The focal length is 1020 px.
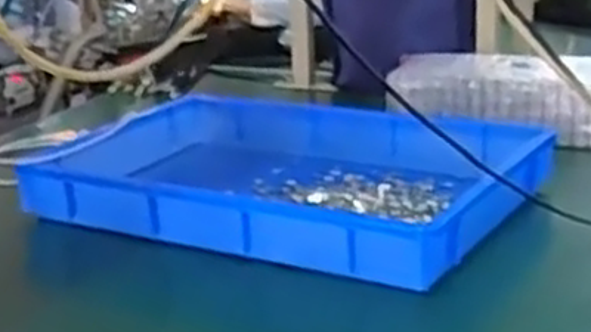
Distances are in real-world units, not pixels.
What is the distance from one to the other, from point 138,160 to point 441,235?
54.6 cm

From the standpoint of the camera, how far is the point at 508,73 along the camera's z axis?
1385 millimetres

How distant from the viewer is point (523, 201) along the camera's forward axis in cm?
111.2

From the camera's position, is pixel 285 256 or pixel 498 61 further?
pixel 498 61

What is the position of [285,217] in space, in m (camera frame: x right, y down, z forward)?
(-0.010, 0.051, 1.002)

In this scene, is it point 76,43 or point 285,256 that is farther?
point 76,43

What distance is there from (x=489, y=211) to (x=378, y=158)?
11.07 inches

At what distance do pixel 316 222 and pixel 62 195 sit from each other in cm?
33.3

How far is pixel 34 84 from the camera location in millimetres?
2050

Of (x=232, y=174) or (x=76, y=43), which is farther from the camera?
(x=76, y=43)

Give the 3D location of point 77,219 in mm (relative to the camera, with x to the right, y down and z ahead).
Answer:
(-249, 61, 1161)

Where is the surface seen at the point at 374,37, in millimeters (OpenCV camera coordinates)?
(119, -194, 1541)

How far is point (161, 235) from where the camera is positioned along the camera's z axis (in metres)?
1.08

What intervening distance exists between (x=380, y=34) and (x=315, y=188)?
1.296 feet

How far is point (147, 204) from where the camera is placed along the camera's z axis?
3.570 feet

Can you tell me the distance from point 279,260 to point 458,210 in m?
0.18

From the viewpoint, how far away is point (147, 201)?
1.09 metres

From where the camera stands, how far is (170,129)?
1.39 metres

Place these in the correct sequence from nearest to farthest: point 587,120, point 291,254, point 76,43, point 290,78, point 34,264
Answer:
point 291,254 → point 34,264 → point 587,120 → point 290,78 → point 76,43

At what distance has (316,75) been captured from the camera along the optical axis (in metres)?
1.70

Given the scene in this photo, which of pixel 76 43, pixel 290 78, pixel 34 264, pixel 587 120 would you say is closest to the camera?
pixel 34 264

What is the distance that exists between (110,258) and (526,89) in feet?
1.94

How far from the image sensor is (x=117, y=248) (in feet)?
3.75
